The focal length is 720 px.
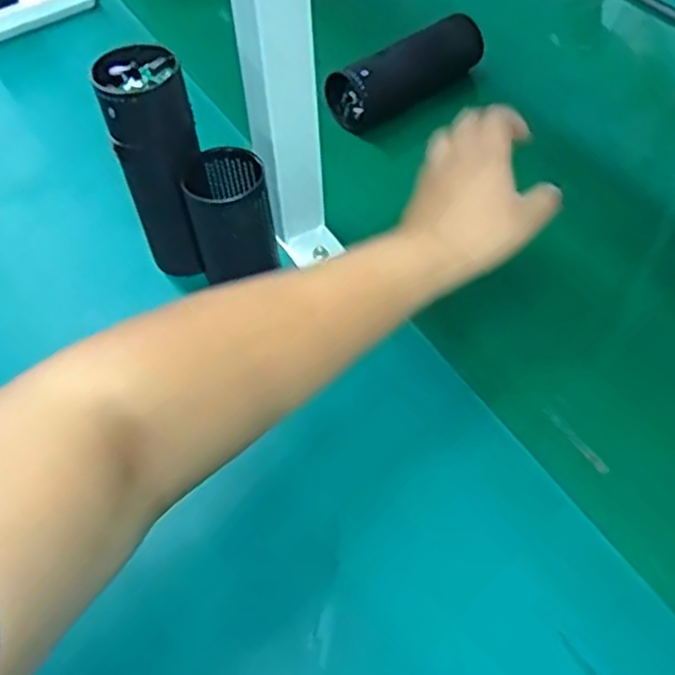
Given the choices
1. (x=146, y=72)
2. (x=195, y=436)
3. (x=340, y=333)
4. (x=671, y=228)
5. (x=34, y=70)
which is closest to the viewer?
(x=195, y=436)

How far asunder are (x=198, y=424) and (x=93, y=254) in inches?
12.42

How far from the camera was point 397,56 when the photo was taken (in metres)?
0.661

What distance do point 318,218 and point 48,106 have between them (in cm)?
31.8

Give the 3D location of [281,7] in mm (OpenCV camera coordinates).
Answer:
(-33, -198, 431)

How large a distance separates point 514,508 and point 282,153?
290 mm

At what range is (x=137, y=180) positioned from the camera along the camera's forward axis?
47.9 cm

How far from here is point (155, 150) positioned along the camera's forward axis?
1.516 feet

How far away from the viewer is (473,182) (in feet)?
1.424

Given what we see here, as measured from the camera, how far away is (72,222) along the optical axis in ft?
1.960

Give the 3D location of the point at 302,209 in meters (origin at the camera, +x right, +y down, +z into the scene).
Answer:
(-0.027, -0.098, 0.555)

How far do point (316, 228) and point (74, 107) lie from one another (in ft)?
0.933

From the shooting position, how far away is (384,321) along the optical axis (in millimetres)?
407

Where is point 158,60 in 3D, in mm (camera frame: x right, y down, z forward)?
(-115, -179, 469)

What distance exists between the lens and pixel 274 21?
0.438 metres

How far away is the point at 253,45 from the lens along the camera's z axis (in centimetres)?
45.4

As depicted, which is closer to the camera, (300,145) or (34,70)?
(300,145)

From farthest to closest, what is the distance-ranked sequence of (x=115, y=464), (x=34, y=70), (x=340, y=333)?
(x=34, y=70) > (x=340, y=333) > (x=115, y=464)

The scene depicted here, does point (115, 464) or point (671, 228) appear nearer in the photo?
point (115, 464)

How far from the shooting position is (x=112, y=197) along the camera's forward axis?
602mm

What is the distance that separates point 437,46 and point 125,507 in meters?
0.542

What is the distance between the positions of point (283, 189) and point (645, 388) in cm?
55.6
